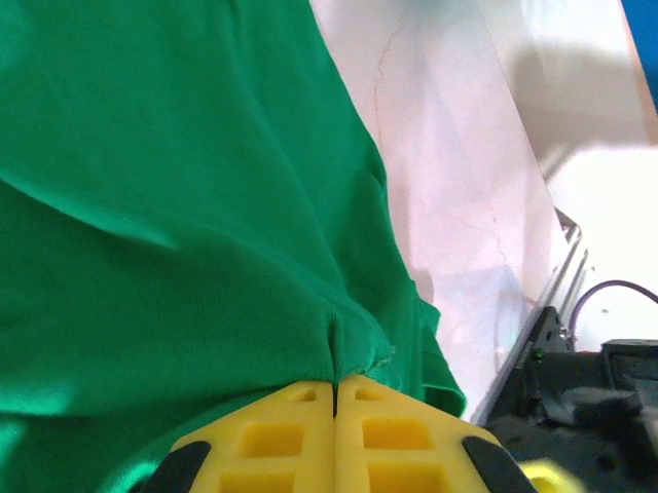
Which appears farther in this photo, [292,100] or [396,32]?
[396,32]

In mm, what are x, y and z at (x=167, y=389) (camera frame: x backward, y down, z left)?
(-112, 40, 45)

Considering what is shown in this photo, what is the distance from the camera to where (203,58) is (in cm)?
19.1

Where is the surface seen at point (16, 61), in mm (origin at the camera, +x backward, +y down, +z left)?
(-138, -64, 108)

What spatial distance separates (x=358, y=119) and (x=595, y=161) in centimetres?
45.6

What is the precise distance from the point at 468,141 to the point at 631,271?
38.5 cm

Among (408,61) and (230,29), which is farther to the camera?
(408,61)

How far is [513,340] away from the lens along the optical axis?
394mm

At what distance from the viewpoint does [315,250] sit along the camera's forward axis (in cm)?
19.3

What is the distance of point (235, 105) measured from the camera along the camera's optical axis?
0.194m

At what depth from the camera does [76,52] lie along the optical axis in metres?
0.153

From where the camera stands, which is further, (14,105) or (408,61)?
(408,61)

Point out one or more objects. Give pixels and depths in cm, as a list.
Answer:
- green cloth (185,206): 16.8 cm

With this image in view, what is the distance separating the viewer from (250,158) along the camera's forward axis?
0.191 m

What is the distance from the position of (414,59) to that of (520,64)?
11.24 inches

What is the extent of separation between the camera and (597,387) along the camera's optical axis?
32.9 cm

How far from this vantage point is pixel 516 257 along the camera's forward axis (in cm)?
43.7

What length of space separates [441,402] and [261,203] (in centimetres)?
16.4
